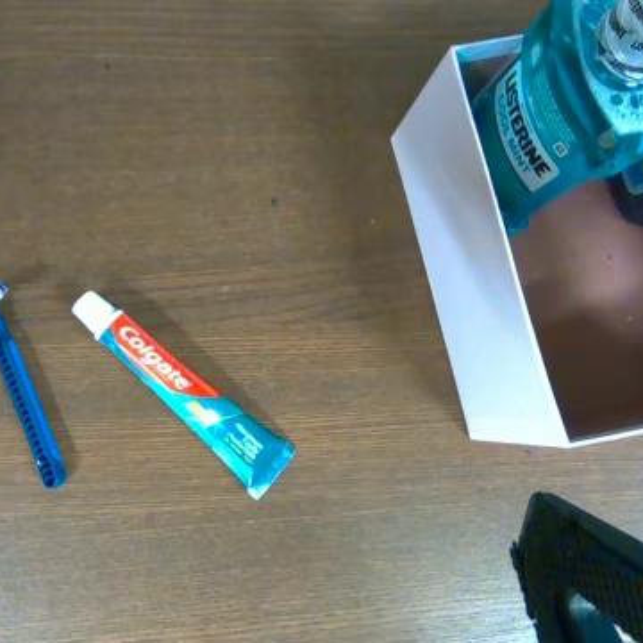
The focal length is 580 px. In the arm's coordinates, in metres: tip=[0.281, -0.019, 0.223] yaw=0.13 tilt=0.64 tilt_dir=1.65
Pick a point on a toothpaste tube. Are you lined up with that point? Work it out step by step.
Toothpaste tube: at (249, 447)
Where the gripper would land, going straight down: (224, 461)
Error right in the image ≈ 0.013 m
Error up in the image ≈ 0.008 m
Image right, in the arm's axes = (cos(yaw), sin(yaw)) = (cos(0.13), sin(0.13)) = (0.992, 0.130)
Image up, in the arm's axes = (-sin(yaw), cos(yaw)) = (-0.130, 0.992)
Move = error right * image right + error up * image up = 0.013 * (0.992, 0.130) + 0.008 * (-0.130, 0.992) = (0.012, 0.010) m
New position = tip + move = (0.281, -0.019) + (0.012, 0.010) = (0.293, -0.009) m
Distance to move = sqrt(0.012^2 + 0.010^2) = 0.016 m
Lined up (within 0.02 m)? 0.016 < 0.02, so yes
